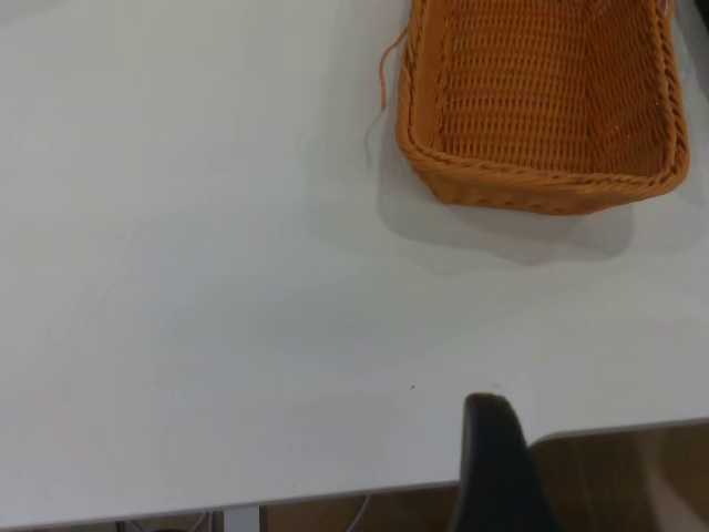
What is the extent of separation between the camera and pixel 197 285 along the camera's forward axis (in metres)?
0.529

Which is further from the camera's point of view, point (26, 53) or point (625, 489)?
point (625, 489)

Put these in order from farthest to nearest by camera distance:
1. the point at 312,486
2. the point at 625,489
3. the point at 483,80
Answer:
the point at 625,489, the point at 483,80, the point at 312,486

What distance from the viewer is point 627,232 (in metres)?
0.552

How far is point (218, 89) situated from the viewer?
614 millimetres

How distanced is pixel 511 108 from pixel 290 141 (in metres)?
0.195

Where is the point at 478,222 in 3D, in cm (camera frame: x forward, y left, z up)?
(55.6, -9.5, 4.3)

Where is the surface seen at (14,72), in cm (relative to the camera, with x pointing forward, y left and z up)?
(62.0, 31.4, 18.3)

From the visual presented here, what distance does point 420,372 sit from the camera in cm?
49.9

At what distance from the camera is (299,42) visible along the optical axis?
63.8 centimetres

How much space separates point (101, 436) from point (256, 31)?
38.9 cm

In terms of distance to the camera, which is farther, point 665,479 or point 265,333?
point 665,479

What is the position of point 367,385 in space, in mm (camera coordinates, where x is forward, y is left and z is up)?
(495, -4, -81)

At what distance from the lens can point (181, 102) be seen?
0.607m

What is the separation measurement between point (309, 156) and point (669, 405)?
34.2 cm

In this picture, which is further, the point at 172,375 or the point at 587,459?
the point at 587,459

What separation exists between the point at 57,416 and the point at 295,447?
170 millimetres

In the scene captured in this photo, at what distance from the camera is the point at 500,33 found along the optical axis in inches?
25.01

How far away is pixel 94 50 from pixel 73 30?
0.035 meters

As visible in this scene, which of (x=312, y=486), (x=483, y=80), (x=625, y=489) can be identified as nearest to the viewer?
(x=312, y=486)

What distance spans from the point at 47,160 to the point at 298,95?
8.69 inches

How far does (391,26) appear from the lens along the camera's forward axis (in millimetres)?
648

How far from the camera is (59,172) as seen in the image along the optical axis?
0.574 m
